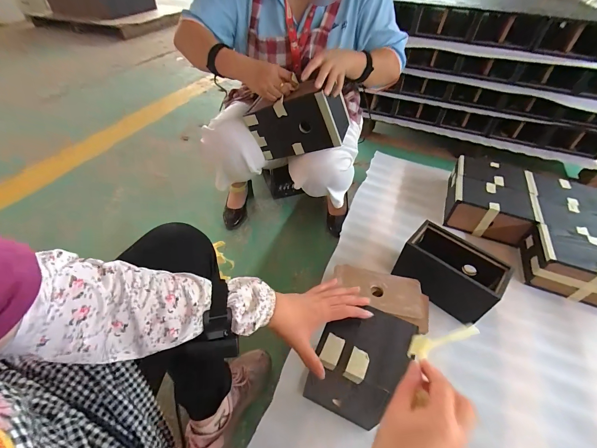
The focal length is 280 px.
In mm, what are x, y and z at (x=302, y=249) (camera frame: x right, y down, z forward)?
(16, 91, 1021)

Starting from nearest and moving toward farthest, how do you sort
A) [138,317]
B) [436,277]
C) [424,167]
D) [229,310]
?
[138,317] < [229,310] < [436,277] < [424,167]

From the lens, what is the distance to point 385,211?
939 millimetres

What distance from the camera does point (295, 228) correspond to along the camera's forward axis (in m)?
1.062

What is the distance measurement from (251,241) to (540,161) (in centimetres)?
123.9

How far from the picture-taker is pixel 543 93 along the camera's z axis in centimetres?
114.2

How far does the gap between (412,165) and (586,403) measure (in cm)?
82.7

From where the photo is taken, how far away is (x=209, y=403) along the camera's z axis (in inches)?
20.54

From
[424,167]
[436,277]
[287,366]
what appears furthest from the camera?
[424,167]

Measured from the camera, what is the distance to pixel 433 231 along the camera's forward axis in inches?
28.48

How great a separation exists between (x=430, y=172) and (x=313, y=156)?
638 millimetres

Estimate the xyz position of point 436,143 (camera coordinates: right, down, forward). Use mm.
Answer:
(670, -389, 1375)

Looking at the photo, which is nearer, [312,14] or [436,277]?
[436,277]

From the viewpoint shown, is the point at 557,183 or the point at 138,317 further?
the point at 557,183

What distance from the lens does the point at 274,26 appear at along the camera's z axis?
879mm

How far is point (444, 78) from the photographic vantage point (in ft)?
4.082

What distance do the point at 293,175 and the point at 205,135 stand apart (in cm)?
25.2

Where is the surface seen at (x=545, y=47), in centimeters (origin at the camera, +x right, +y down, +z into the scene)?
(90.5, -64.8, 103.9)

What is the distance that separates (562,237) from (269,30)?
103.5cm

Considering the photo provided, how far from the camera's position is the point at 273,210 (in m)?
1.085

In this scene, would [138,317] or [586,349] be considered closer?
[138,317]

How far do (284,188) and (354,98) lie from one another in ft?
1.416

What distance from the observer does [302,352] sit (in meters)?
0.394
